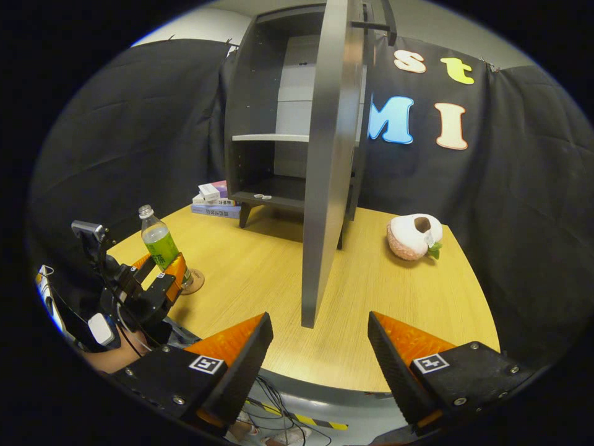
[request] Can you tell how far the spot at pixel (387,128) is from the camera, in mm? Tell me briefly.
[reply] The spot at pixel (387,128) sits 682 millimeters from the camera.
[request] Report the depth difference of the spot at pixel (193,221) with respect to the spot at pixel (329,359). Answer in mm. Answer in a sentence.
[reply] The front-to-back separation from the spot at pixel (329,359) back to the spot at pixel (193,221) is 387 millimeters.
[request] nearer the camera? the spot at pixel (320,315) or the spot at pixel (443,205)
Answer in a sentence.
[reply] From the camera's viewpoint, the closer of the spot at pixel (320,315) and the spot at pixel (443,205) is the spot at pixel (320,315).
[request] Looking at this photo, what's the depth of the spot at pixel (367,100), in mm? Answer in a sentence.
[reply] Along the camera's viewing axis, the spot at pixel (367,100) is 317 millimeters out.
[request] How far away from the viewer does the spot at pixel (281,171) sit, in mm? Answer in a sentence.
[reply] Measured from the camera, the spot at pixel (281,171) is 679 millimeters away.
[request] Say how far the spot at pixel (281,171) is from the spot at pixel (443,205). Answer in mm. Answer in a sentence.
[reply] Taking depth into account, the spot at pixel (281,171) and the spot at pixel (443,205) are 722 millimeters apart.
